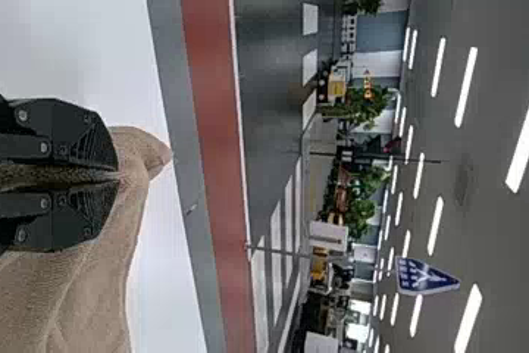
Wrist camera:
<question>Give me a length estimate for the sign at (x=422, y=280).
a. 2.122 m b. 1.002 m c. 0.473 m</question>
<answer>c</answer>
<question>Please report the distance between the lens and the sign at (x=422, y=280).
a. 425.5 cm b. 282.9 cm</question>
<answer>b</answer>
